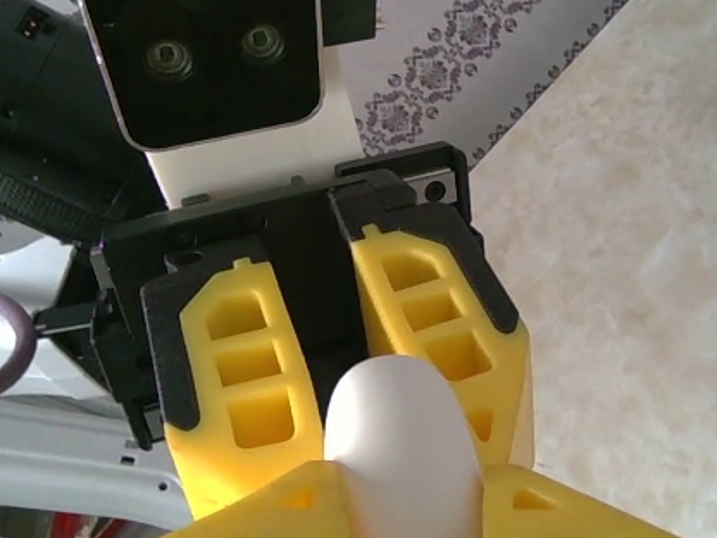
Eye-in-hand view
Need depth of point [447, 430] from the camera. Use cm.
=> Roughly 9.0 cm
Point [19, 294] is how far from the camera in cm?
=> Roughly 30.0 cm
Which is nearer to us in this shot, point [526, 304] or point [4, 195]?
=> Point [4, 195]
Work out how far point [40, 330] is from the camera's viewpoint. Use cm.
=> Roughly 28.7 cm
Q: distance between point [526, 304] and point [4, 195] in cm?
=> Roughly 40.6 cm
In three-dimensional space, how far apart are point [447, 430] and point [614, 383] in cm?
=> Roughly 39.4 cm
